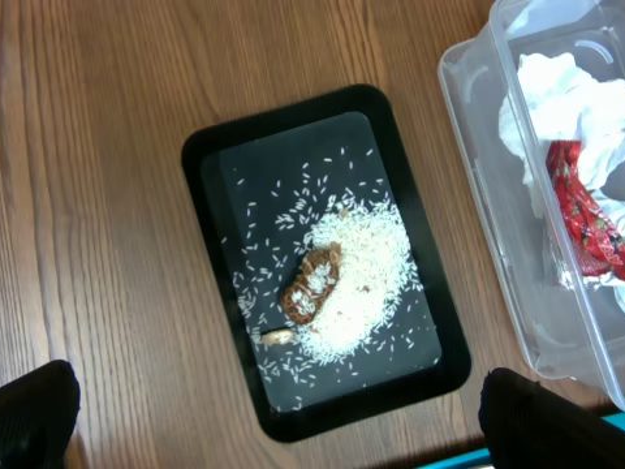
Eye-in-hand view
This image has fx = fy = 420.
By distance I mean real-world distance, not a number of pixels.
What's the as-the-crow-flies distance from pixel (x=44, y=388) to pixel (x=106, y=325)?
331mm
What's the as-the-crow-flies distance from pixel (x=76, y=150) to pixel (x=244, y=249)?
184mm
What's the as-the-crow-flies distance from pixel (x=483, y=121) to pixel (x=374, y=366)?
251mm
Depth of pixel (x=44, y=388) from the viewer?
78mm
